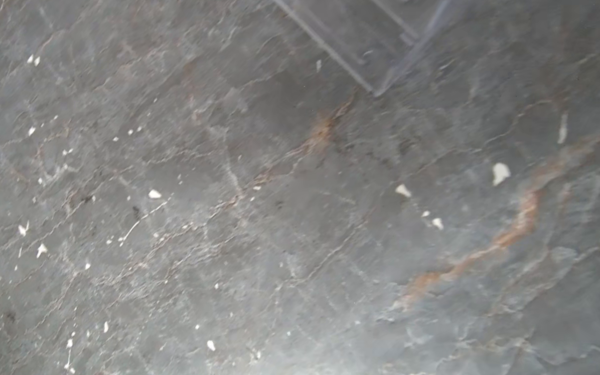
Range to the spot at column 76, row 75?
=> 23.5 centimetres
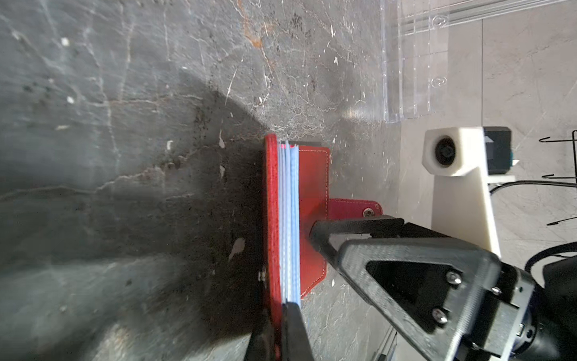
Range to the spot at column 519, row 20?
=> 65.3 centimetres
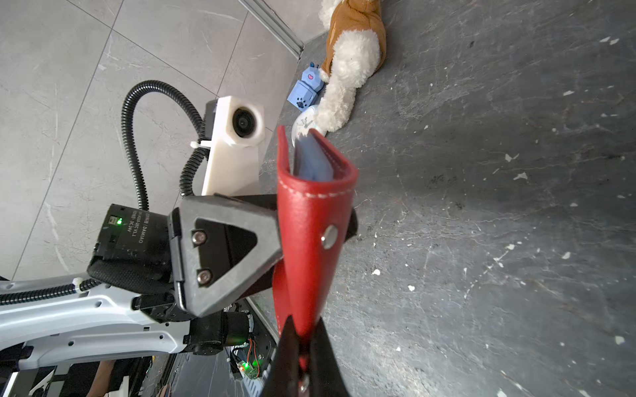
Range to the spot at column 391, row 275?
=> 30.9 centimetres
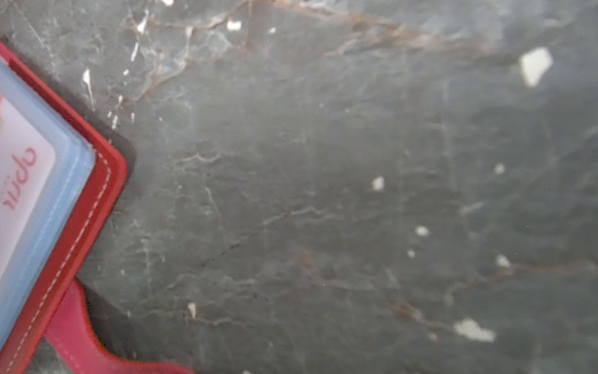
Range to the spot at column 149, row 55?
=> 9.6 centimetres
